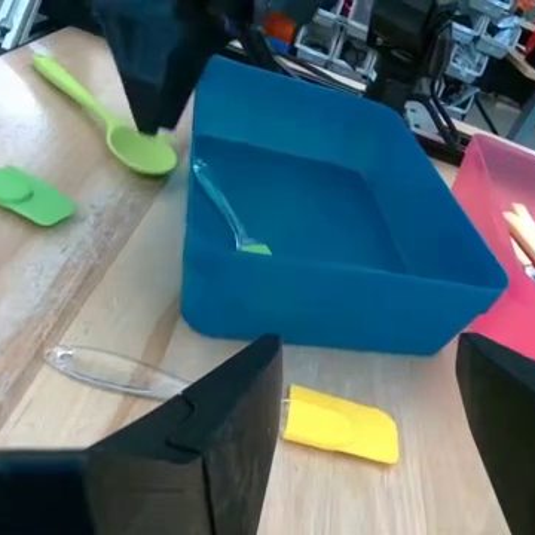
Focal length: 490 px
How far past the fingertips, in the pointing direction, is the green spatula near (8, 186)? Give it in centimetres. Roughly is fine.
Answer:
Around 19 centimetres to go.
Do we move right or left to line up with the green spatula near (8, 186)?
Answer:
Left, judging by the image.
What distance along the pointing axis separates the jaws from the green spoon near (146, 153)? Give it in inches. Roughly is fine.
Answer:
I'd say 11 inches.
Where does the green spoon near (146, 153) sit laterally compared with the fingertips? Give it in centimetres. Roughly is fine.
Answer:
That's 14 centimetres left.
